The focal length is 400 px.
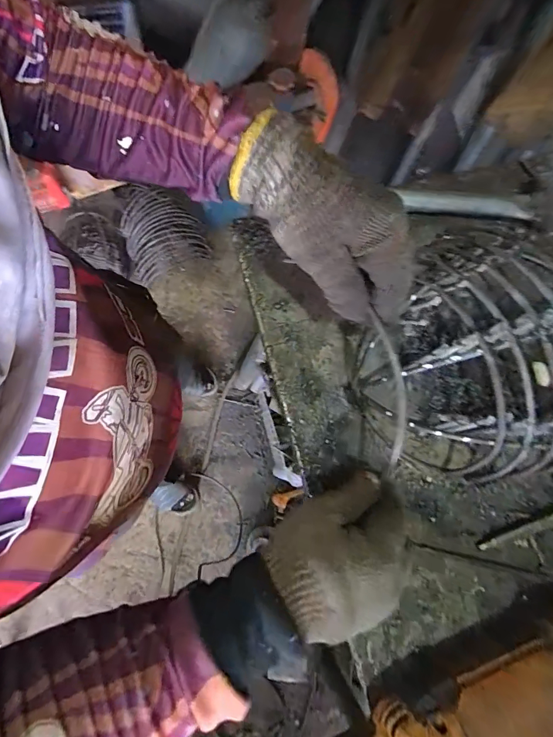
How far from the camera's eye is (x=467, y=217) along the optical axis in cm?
46.1

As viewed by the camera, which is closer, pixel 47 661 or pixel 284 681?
pixel 47 661

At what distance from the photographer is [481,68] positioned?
113.0 centimetres

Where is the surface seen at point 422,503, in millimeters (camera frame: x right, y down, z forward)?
(131, 122, 415)

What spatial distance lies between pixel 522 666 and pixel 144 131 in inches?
18.73

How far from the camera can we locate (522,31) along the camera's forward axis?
1.075 metres

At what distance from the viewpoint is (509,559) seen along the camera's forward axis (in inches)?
16.56

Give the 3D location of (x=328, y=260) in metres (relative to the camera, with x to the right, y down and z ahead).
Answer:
(0.033, -0.078, 0.280)

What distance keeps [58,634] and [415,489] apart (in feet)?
1.051

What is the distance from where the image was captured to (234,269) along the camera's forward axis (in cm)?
135.3

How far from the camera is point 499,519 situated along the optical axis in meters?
0.427

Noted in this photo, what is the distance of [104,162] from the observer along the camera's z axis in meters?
0.287

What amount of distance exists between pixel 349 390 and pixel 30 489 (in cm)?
28.9

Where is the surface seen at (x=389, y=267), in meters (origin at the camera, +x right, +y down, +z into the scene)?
(0.074, -0.073, 0.287)

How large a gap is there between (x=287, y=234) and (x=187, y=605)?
0.266 m

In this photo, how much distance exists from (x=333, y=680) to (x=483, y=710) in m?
0.950

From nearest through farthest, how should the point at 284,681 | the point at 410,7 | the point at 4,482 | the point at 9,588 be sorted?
the point at 4,482 → the point at 9,588 → the point at 410,7 → the point at 284,681

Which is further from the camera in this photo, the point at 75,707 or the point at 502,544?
the point at 502,544

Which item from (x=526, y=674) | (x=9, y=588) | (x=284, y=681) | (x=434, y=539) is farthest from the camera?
(x=284, y=681)

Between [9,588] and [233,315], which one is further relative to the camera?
[233,315]

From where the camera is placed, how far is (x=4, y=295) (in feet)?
0.570

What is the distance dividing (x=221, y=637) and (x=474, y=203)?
463 millimetres

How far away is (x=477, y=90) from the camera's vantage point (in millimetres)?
1220
